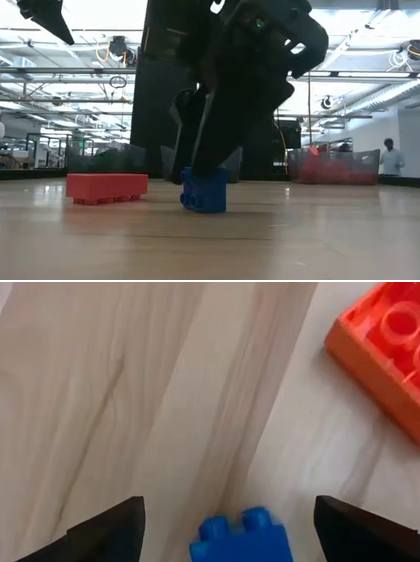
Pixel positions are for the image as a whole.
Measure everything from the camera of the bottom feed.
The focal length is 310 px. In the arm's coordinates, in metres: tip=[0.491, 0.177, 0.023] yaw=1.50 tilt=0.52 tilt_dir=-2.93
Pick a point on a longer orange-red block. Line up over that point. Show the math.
Longer orange-red block: pixel (417, 368)
Going straight down, the gripper lands at: (238, 507)
Error right in the picture ≈ 0.064 m
Error up in the picture ≈ 0.049 m
Picture right, in the arm's axes = (cos(yaw), sin(yaw)) = (cos(1.50), sin(1.50)) = (0.071, 0.997)
Picture up, in the arm's axes = (-sin(yaw), cos(yaw)) = (-0.997, 0.071)
Move = error right × picture right + error up × picture up = 0.064 × (0.071, 0.997) + 0.049 × (-0.997, 0.071) = (-0.044, 0.067) m
Target = tip + move = (0.491, 0.177) + (-0.044, 0.067) = (0.447, 0.244) m
Length of the move = √((-0.044)² + 0.067²) = 0.080 m
Already lined up (within 0.02 m)? 0.080 ≥ 0.02, so no
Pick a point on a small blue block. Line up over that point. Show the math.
Small blue block: pixel (243, 555)
Going straight down, the gripper lands at: (238, 507)
Error right in the picture ≈ 0.003 m
Error up in the picture ≈ -0.014 m
Picture right, in the arm's axes = (cos(yaw), sin(yaw)) = (cos(1.50), sin(1.50)) = (0.071, 0.997)
Picture up, in the arm's axes = (-sin(yaw), cos(yaw)) = (-0.997, 0.071)
Move = error right × picture right + error up × picture up = 0.003 × (0.071, 0.997) + (-0.014) × (-0.997, 0.071) = (0.014, 0.002) m
Target = tip + move = (0.491, 0.177) + (0.014, 0.002) = (0.505, 0.179) m
Length of the move = √(0.014² + 0.002²) = 0.014 m
Already lined up (within 0.02 m)? 0.014 < 0.02, so yes
